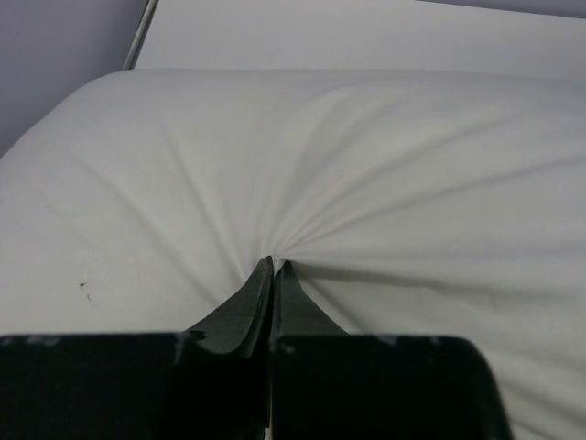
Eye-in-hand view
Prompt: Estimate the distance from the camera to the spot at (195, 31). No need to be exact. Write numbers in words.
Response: Fifty-four centimetres.

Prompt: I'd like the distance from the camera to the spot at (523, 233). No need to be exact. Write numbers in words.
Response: Twenty-three centimetres.

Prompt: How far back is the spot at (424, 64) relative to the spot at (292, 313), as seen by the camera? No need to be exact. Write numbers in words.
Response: Forty-two centimetres.

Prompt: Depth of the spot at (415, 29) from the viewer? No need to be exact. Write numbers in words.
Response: Fifty-three centimetres.

